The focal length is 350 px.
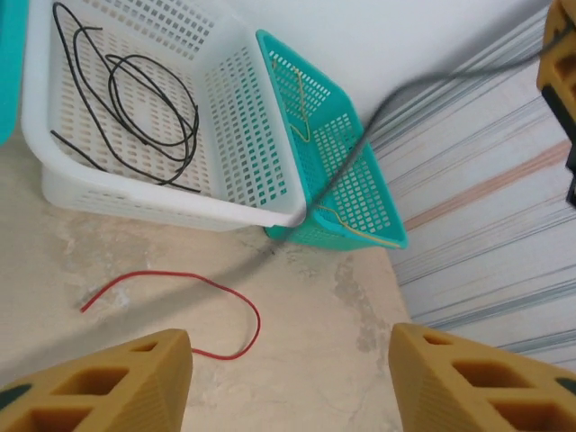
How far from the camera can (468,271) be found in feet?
2.31

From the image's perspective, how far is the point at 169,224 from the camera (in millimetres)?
378

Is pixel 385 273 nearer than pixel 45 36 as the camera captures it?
No

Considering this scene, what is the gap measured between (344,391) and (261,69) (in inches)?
17.39

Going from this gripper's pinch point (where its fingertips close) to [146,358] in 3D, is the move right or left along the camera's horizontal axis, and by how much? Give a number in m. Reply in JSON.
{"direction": "left", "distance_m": 0.030}

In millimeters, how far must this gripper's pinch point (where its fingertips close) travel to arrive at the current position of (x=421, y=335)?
34

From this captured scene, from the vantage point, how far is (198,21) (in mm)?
484

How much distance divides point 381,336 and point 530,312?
285 millimetres

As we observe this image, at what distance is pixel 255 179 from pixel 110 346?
234mm

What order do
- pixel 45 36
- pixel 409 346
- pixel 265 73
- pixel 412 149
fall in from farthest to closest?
1. pixel 412 149
2. pixel 265 73
3. pixel 45 36
4. pixel 409 346

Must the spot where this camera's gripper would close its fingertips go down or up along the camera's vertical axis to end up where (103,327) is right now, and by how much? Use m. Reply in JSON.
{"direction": "down", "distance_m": 0.058}

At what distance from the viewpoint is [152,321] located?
1.032 ft

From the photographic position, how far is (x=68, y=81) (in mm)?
359

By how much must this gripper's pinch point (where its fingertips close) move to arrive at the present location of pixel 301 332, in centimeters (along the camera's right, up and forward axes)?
(2.0, -11.8, 35.5)

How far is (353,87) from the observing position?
83.6 cm

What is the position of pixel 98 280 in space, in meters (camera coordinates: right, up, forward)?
(-0.159, -0.057, 0.297)

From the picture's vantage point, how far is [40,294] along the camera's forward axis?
0.858ft

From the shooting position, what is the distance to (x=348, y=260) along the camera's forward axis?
0.62 metres

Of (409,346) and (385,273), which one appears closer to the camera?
(409,346)

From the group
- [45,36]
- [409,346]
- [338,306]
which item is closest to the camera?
[409,346]

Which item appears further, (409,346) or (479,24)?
(479,24)

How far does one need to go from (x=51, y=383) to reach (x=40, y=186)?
290 millimetres

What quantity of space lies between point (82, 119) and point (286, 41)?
1.537 ft

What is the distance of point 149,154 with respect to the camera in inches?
15.47

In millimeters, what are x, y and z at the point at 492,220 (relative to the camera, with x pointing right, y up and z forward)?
(416, -13, 695)

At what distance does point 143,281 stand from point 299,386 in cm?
21.7

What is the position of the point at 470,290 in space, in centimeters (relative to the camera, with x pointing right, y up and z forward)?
(37.2, -15.3, 69.7)
